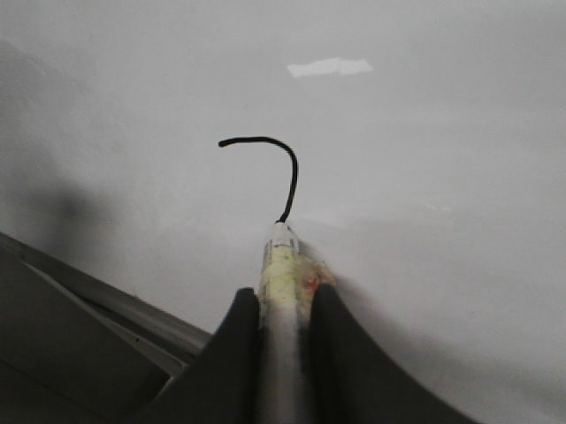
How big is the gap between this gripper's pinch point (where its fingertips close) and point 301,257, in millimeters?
42

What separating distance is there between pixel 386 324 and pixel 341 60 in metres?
0.112

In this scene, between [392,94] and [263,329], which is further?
[392,94]

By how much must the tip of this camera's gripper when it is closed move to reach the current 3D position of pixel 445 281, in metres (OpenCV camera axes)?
(0.060, -0.002, 0.048)

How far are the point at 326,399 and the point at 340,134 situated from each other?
0.115 metres

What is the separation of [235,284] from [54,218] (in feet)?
0.708

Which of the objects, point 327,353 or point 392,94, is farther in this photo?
point 392,94

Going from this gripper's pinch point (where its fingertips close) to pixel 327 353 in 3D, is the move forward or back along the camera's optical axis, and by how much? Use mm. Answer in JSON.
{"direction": "back", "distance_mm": 32}

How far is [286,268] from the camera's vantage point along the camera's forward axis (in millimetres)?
133

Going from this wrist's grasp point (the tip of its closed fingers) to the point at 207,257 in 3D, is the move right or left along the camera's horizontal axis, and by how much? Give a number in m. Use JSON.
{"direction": "left", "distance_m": 0.047}

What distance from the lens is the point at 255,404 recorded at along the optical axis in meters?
0.082

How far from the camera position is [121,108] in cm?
26.6

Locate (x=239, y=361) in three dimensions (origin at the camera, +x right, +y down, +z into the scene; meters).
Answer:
(-0.009, 0.029, 0.079)

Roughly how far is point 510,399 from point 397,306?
0.052 meters

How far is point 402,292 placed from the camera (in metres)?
0.178

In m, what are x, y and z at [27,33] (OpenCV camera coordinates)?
(-0.187, -0.123, 0.316)

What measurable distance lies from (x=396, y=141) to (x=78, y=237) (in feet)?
0.953

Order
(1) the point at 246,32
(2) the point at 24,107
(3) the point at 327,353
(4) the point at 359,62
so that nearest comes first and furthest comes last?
(3) the point at 327,353 → (4) the point at 359,62 → (1) the point at 246,32 → (2) the point at 24,107

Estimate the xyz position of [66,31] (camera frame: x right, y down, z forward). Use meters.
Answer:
(-0.142, -0.111, 0.282)

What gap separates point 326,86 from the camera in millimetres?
174

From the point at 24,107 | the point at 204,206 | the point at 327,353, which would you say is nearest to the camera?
the point at 327,353

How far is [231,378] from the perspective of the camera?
2.89 inches

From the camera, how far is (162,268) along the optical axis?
0.952ft

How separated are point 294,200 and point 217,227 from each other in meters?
0.060

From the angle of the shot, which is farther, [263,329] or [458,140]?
[458,140]

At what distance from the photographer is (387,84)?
0.158 m

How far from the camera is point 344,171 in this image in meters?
0.179
